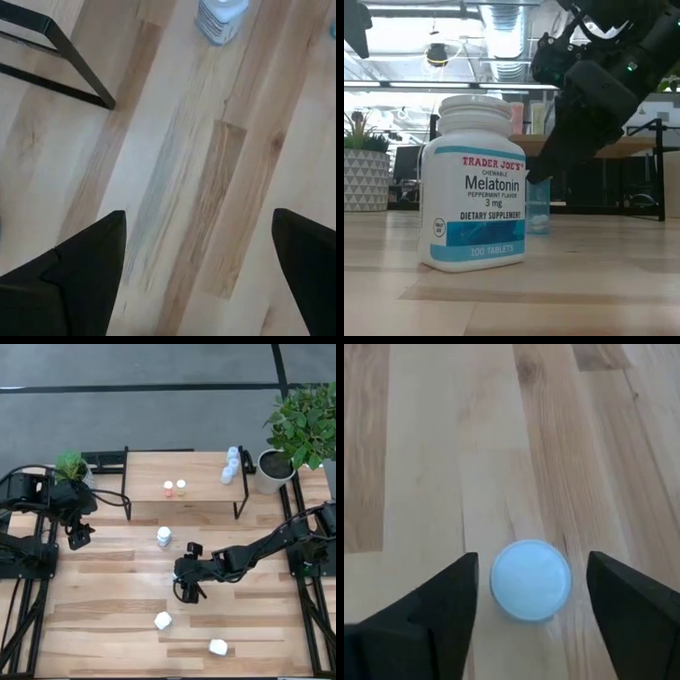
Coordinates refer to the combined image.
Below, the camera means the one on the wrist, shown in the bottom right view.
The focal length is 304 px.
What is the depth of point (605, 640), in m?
0.09
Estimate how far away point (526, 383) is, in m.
0.21
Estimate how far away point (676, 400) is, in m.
0.21
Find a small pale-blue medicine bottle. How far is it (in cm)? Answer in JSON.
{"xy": [530, 580], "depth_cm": 9.7}
